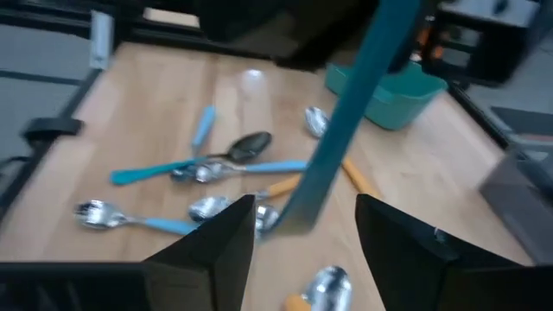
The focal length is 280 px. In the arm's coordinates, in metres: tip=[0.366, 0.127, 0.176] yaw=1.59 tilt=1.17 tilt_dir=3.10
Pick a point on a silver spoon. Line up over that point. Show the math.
Silver spoon: at (98, 215)
Going straight down, the gripper lands at: (305, 204)
Error right in the image ~ -0.165 m
Error up in the image ~ 0.090 m, ignoring height (the point only appears below the landing spot because of the viewpoint)
Image right, in the arm's axes = (cos(yaw), sin(yaw)) = (cos(1.59), sin(1.59)) = (-0.019, 1.000)
Image up, in the arm's axes = (-sin(yaw), cos(yaw)) = (-1.000, -0.019)
Move = error right * image right + error up * image up = -0.165 * (-0.019, 1.000) + 0.090 * (-1.000, -0.019) = (-0.087, -0.167) m
Target = tip + move = (0.366, 0.127) + (-0.087, -0.167) = (0.279, -0.040) m
Distance to move = sqrt((-0.087)**2 + (-0.167)**2) = 0.188 m
Lined up before moving (within 0.02 m)? 0.188 >= 0.02, so no
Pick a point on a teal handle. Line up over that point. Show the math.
Teal handle: at (179, 227)
Going straight down, the gripper lands at: (305, 204)
Error right in the image ~ -0.088 m
Error up in the image ~ 0.089 m, ignoring height (the point only appears below the landing spot because of the viewpoint)
Image right, in the arm's axes = (cos(yaw), sin(yaw)) = (cos(1.59), sin(1.59)) = (-0.019, 1.000)
Image up, in the arm's axes = (-sin(yaw), cos(yaw)) = (-1.000, -0.019)
Move = error right * image right + error up * image up = -0.088 * (-0.019, 1.000) + 0.089 * (-1.000, -0.019) = (-0.087, -0.090) m
Target = tip + move = (0.366, 0.127) + (-0.087, -0.090) = (0.279, 0.037) m
Distance to move = sqrt((-0.087)**2 + (-0.090)**2) = 0.125 m
Lined up before moving (within 0.02 m)? 0.125 >= 0.02, so no
